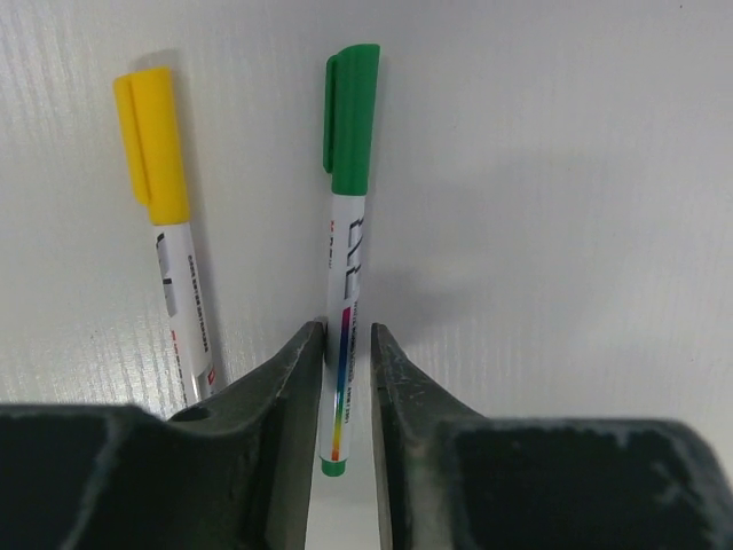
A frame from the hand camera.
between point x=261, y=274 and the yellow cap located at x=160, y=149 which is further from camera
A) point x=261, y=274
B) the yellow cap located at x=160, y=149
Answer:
A
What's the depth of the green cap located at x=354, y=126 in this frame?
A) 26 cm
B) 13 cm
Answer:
B
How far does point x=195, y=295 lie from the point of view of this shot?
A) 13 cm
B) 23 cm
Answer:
A
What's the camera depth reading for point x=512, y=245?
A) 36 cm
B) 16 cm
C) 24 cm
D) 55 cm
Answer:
B
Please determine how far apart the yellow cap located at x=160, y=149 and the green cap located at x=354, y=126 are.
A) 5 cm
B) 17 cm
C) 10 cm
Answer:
A
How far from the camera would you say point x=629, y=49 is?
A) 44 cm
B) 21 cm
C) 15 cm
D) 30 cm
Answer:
C
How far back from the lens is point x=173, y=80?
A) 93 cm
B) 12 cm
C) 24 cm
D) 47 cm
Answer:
B
